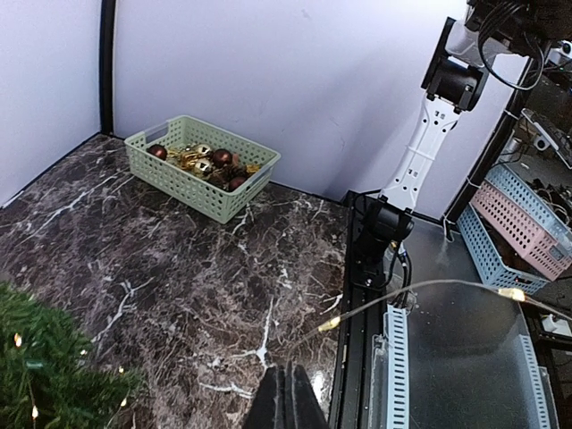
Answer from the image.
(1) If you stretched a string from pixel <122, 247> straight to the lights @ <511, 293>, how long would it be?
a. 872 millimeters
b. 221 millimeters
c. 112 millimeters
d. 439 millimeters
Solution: a
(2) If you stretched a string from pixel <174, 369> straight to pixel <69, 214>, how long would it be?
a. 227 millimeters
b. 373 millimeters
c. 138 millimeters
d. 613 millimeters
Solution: b
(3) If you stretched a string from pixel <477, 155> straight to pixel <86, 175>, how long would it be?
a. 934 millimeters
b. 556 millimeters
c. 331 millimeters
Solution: a
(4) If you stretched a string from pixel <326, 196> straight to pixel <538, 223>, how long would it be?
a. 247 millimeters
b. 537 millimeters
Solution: b
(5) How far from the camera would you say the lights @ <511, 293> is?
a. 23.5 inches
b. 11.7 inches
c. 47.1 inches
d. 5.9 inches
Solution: a
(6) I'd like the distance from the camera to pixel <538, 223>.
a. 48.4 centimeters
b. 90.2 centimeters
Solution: a
